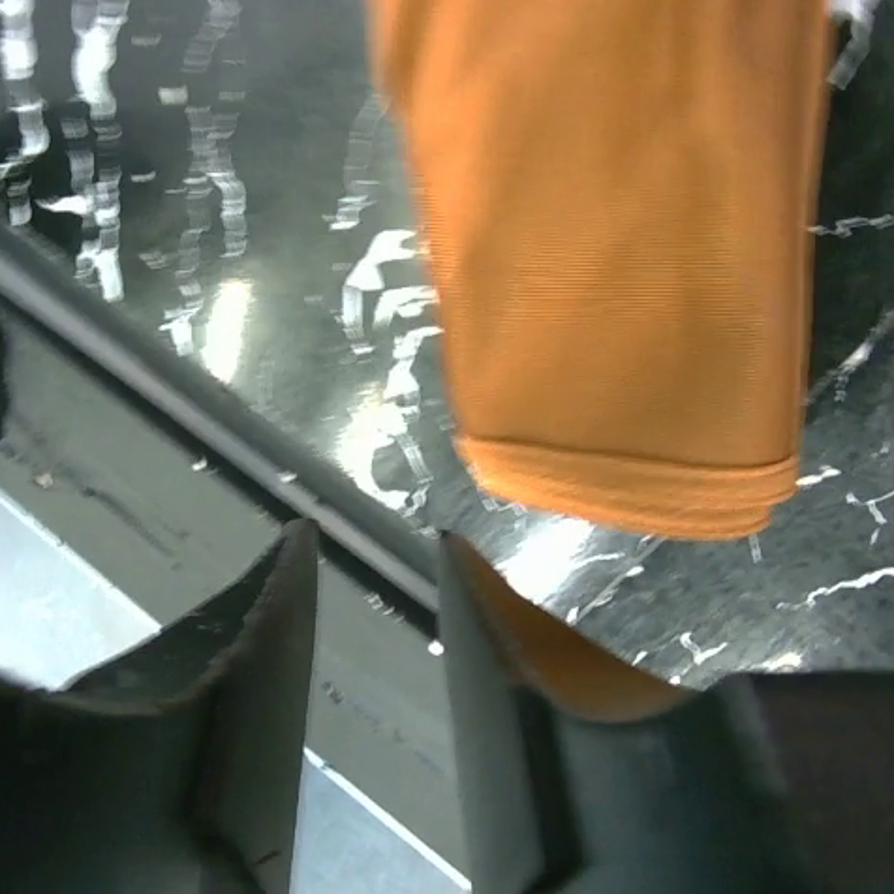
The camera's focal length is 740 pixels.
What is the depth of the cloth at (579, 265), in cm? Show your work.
Real span ≈ 7.3 cm
Endpoints: (432, 265), (810, 265)
Apparent span = 810 - 432 = 378 px
Distance = focal length · real span / apparent span = 740 · 7.3 / 378 = 14.3 cm
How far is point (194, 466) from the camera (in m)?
0.28
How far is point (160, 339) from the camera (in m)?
0.26
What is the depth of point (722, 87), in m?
0.12
